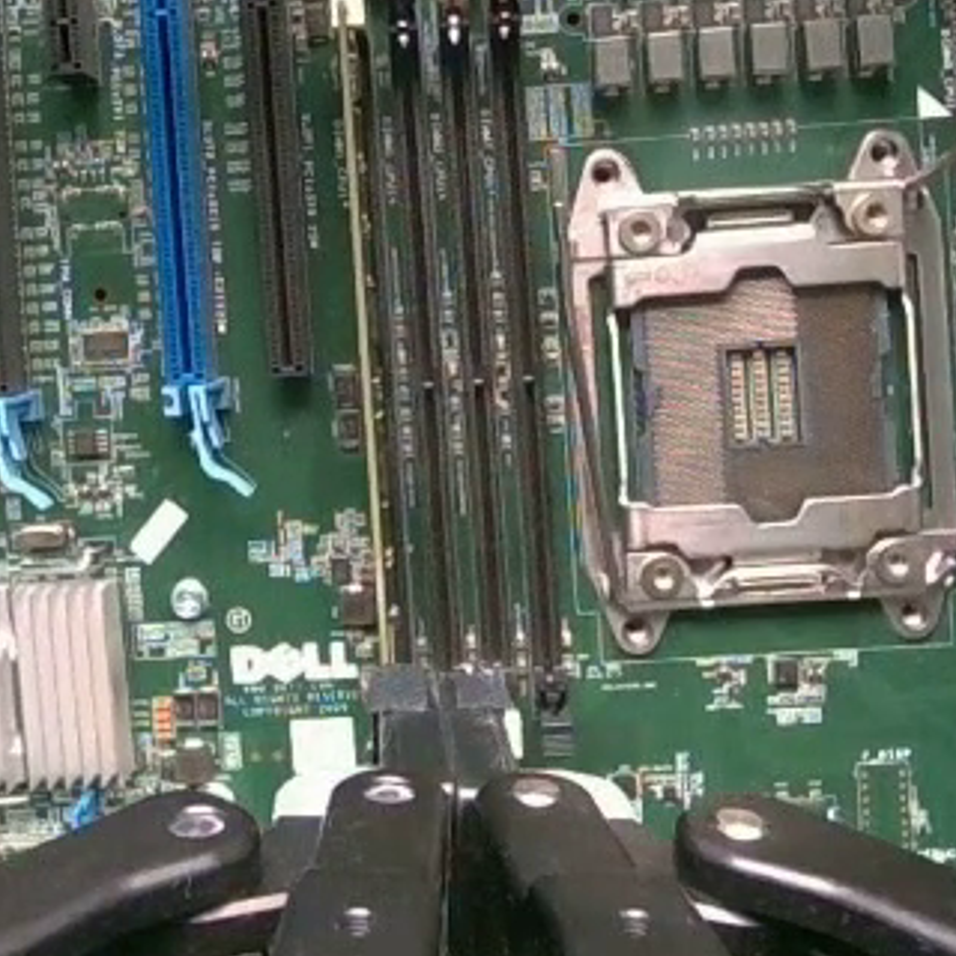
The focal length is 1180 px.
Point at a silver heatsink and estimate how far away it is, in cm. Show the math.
Position in the image: (19, 670)
Edges: (9, 586), (26, 785)
Apparent span = sqrt((26 - 9)^2 + (785 - 586)^2) = 200 px
Real span ≈ 4.2 cm
Depth = focal length * real span / apparent span = 1180 * 4.2 / 200 = 24.8 cm
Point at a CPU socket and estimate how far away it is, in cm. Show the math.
Position in the image: (763, 330)
Edges: (751, 188), (778, 606)
Apparent span = sqrt((778 - 751)^2 + (606 - 188)^2) = 419 px
Real span ≈ 8.4 cm
Depth = focal length * real span / apparent span = 1180 * 8.4 / 419 = 23.7 cm
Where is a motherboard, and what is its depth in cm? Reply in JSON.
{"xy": [410, 231], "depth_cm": 24.1}
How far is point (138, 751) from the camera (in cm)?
25.0
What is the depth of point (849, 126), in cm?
23.8
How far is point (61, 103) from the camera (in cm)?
24.9
